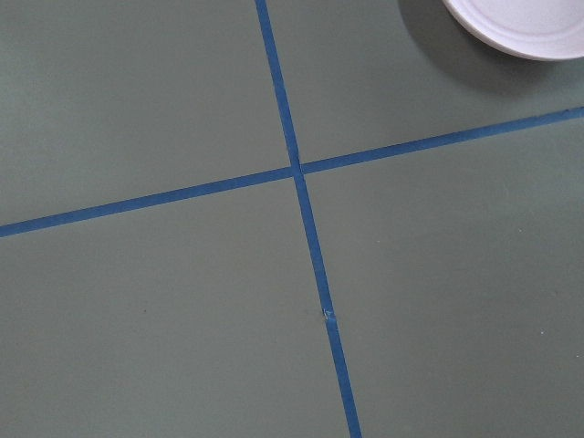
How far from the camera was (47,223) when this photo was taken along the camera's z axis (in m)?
0.386

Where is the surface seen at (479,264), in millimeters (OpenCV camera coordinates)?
(174, 40, 394)

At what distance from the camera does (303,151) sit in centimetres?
39.7

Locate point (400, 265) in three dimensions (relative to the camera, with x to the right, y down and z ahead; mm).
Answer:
(99, 40, 392)

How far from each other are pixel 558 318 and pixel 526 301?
0.034 metres

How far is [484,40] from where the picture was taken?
37.9cm

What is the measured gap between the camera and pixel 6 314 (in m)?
0.379

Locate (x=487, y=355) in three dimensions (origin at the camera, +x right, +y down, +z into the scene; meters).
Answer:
(0.179, 0.123, 0.388)

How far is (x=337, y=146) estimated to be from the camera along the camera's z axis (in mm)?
398

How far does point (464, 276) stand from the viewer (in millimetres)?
393

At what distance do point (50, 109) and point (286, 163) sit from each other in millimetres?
225

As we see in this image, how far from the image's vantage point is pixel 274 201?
0.393m

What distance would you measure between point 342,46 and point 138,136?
0.211m

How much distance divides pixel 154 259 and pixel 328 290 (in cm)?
16.0

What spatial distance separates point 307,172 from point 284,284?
10.6cm

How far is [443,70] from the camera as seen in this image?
0.406 m

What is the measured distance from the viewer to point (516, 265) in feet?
1.294

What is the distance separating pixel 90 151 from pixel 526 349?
44.1 cm
